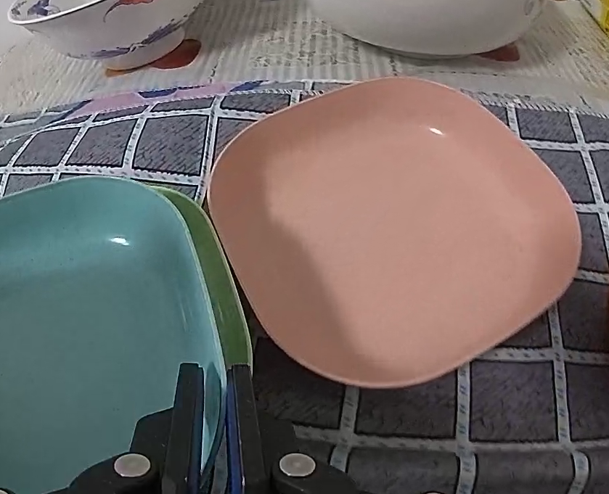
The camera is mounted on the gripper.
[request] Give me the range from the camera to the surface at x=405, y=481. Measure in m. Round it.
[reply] 0.13 m
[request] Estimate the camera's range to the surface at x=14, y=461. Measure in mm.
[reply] 119 mm
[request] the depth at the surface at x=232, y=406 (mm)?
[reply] 96 mm
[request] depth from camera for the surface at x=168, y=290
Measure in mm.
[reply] 151 mm
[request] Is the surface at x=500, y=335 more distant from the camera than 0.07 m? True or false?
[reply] true
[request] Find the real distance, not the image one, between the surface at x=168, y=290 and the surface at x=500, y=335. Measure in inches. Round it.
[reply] 5 in
